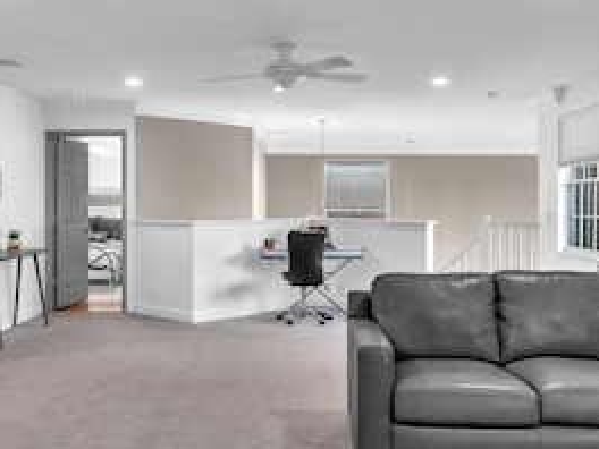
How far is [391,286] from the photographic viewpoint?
3.50 m

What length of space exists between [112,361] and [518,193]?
9057 mm

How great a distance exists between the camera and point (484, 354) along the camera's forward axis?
11.1 ft

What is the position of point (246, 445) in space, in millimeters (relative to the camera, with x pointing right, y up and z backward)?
(-275, -1132, -3346)

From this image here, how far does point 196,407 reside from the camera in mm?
4016

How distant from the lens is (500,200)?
1222 centimetres

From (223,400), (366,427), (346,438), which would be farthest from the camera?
(223,400)

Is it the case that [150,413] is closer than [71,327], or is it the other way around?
[150,413]

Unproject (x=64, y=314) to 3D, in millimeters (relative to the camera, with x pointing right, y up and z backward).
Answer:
(-2690, -1033, -7508)

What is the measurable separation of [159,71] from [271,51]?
4.07ft

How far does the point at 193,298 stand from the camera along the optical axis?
7.00 meters

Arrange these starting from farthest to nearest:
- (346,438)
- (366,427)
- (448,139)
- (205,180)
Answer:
(448,139) > (205,180) > (346,438) > (366,427)

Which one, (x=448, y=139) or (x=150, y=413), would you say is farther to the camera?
(x=448, y=139)

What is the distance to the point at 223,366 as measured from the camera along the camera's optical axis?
5066mm

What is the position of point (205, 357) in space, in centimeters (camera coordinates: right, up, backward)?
(-77, -109, -537)

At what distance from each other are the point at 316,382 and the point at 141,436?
1.50m

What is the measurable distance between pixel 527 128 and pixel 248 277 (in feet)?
16.1

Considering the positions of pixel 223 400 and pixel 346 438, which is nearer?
pixel 346 438

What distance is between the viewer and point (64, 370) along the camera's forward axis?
487cm

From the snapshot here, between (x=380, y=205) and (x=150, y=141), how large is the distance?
575 centimetres

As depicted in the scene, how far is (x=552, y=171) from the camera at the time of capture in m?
6.82

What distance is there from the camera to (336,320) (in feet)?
23.6

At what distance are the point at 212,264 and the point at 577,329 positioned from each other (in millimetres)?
4473
